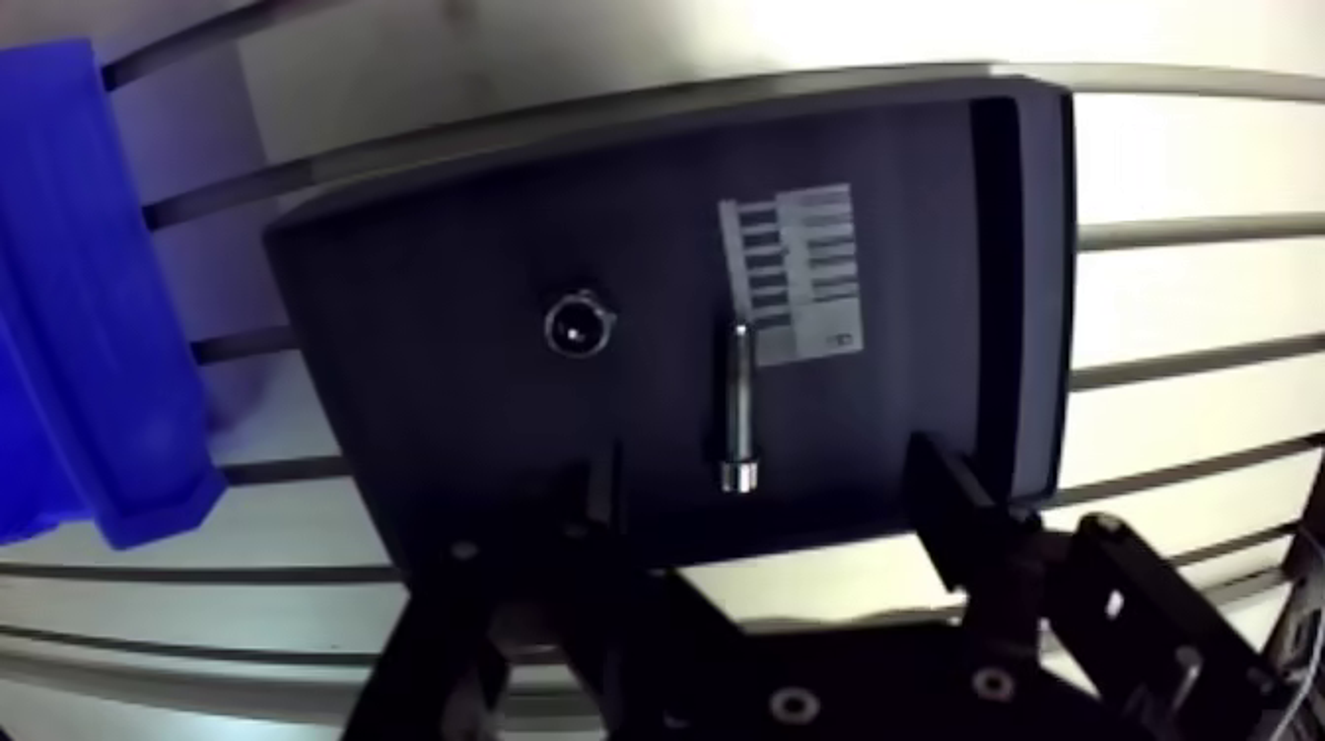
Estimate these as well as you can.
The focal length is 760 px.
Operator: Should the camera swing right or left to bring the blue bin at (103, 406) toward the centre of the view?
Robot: left
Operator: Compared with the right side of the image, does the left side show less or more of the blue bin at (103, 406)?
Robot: more
